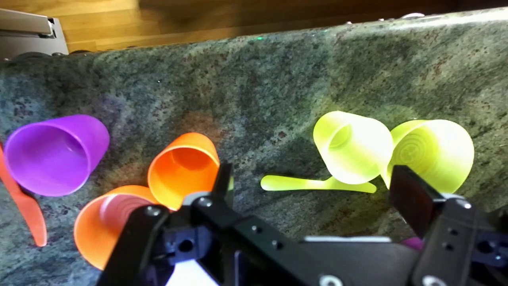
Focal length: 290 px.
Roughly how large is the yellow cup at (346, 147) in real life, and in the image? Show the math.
Real size ≈ 9.0 cm
Edge pixels: (314, 140), (390, 158)
Size in pixels = √((390 - 314)² + (158 - 140)²) = 78 px
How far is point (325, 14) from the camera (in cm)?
119.5
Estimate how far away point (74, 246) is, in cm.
41.3
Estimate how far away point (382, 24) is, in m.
0.368
